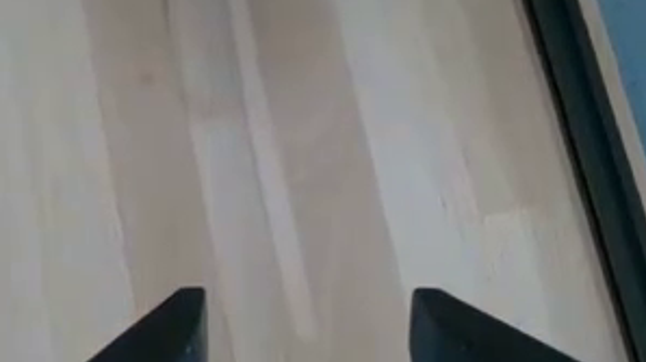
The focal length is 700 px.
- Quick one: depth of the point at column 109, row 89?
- approx. 39.4 cm
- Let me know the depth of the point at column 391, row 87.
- approx. 39.7 cm
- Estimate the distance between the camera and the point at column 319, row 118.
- approx. 39.4 cm
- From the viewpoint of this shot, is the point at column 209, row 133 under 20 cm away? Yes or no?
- no
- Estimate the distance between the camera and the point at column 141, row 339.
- approx. 8.2 cm
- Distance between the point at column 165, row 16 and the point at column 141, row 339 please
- approx. 34.7 cm
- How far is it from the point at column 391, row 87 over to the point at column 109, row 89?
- approx. 15.9 cm
